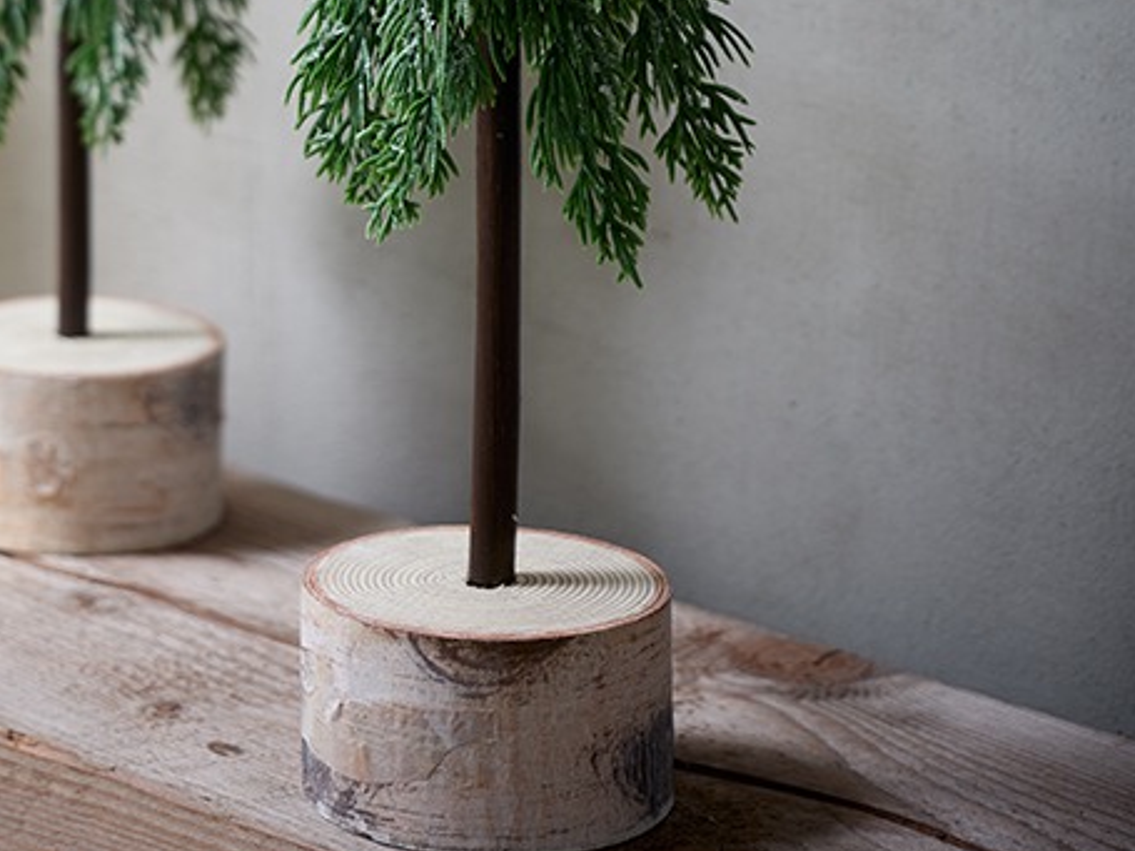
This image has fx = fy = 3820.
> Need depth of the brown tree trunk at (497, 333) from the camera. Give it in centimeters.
89.2 cm from the camera.
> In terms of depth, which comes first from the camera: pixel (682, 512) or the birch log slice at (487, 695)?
The birch log slice at (487, 695) is closer.
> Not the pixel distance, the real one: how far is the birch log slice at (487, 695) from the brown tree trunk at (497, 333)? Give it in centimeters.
About 8.4 cm apart.
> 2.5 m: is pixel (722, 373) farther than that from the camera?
No
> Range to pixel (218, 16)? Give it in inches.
I'd say 42.2 in.
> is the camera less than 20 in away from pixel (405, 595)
No
